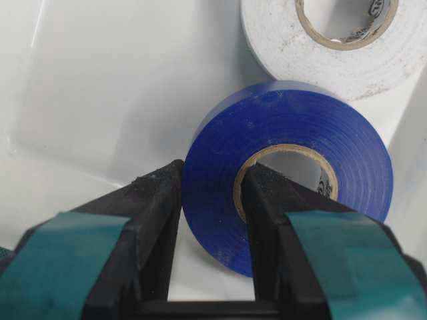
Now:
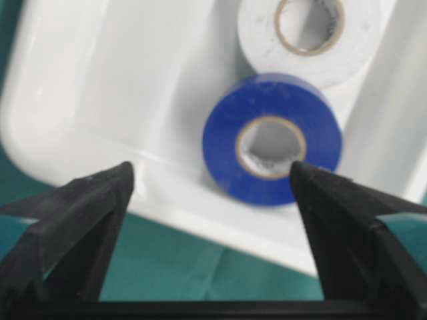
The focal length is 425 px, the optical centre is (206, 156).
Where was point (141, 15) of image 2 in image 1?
out of view
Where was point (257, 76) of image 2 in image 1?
[270, 79]
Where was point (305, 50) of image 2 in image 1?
[340, 40]
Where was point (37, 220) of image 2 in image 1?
on the gripper
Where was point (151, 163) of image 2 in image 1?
hidden
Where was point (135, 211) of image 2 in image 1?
hidden
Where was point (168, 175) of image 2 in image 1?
hidden
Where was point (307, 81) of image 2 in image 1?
[341, 85]
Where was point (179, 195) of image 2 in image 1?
hidden
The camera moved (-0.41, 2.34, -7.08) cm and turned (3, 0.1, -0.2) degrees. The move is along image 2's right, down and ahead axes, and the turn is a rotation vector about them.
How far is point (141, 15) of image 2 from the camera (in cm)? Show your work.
Same point in image 1: out of view, so can't triangulate
Depth by eye ≈ 24.8 cm
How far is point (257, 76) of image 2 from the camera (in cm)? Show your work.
Same point in image 1: (270, 79)
Lens distortion: small
With the camera's turn undone = (270, 79) rotated by (-3, -0.1, 0.2) degrees = (269, 102)
Shift in y = 102 − 76 = 26 px
Pixels from centre = 102 − 156 = -54 px
Depth = (focal length × move down − pixels from centre × move ahead) / shift = (425 × 2.34 − (-54) × (-7.08)) / 26 = (994.5 − 382.32) / 26 = 612.18 / 26 = 23.5 cm
